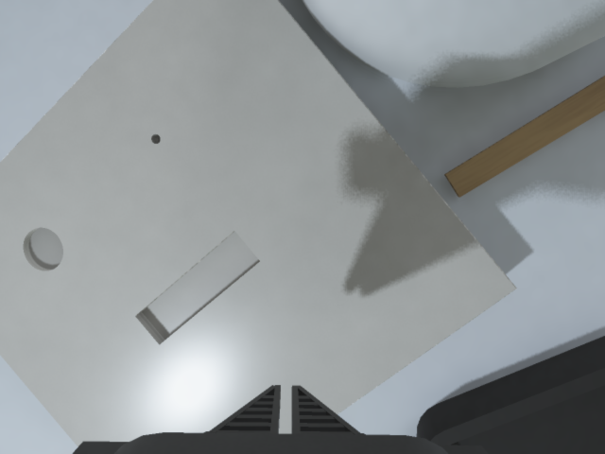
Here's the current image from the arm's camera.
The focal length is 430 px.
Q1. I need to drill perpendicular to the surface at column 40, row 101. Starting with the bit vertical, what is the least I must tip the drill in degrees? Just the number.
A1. 0

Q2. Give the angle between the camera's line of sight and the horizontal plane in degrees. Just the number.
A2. 79

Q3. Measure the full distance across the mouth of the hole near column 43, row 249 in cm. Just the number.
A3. 2

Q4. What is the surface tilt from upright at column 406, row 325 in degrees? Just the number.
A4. 90

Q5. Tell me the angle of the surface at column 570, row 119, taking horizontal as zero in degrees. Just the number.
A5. 0

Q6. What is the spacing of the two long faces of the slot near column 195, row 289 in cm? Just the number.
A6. 2

